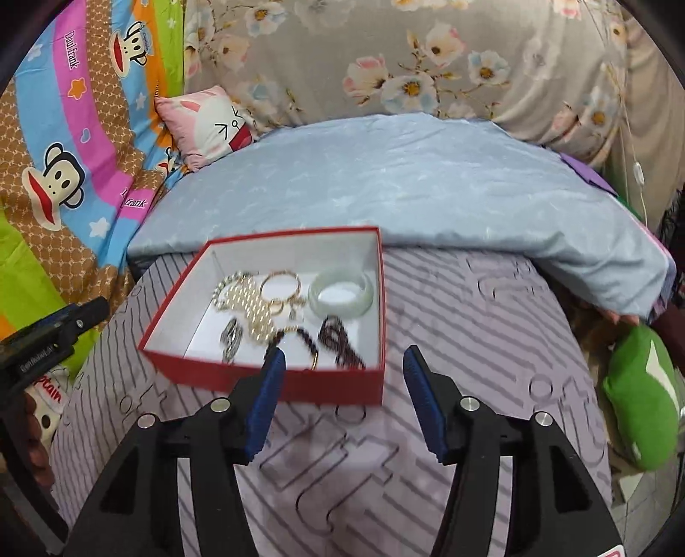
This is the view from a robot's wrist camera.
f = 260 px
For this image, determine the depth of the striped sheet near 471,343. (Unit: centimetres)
23.7 cm.
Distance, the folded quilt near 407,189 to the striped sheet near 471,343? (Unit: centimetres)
30.5 cm.
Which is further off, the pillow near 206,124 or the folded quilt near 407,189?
The pillow.
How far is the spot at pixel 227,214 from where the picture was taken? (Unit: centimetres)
44.9 cm.
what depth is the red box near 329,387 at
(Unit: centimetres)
18.7 cm.
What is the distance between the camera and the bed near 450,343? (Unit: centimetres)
24.2 cm.
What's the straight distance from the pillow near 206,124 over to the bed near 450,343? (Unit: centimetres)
101.3 cm.
